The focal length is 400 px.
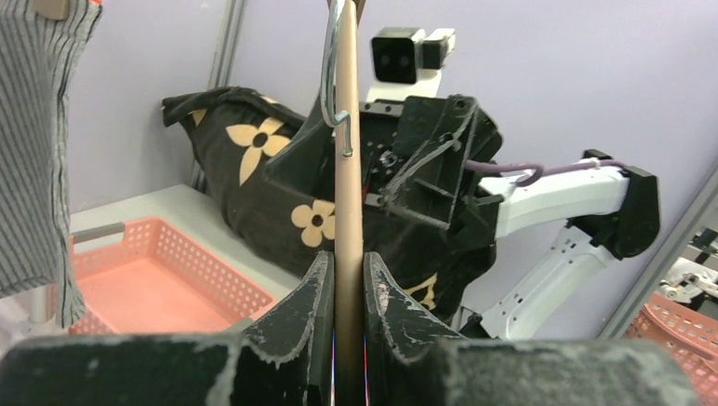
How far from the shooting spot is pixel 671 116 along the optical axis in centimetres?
71.2

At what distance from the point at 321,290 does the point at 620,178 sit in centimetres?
49.8

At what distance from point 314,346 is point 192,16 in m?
0.934

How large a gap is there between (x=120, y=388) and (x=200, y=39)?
997mm

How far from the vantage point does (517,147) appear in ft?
2.653

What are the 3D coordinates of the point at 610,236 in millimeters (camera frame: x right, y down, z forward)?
(322, 44, 515)

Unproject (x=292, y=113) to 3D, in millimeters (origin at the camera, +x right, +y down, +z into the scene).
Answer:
(-134, -180, 809)

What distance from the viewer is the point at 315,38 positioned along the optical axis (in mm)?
891

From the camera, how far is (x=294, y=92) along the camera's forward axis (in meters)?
0.939

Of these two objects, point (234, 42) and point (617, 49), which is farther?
point (234, 42)

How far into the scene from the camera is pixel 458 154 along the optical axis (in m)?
0.300

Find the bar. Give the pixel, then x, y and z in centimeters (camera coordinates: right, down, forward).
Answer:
(349, 170), at (-0.4, -1.2, 15.7)

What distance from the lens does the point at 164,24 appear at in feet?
2.606

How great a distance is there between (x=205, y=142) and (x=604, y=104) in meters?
0.786

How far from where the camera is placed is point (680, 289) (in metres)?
1.181

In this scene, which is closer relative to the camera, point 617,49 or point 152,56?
point 617,49

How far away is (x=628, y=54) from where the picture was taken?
0.709 m

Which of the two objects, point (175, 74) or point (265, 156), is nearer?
point (265, 156)
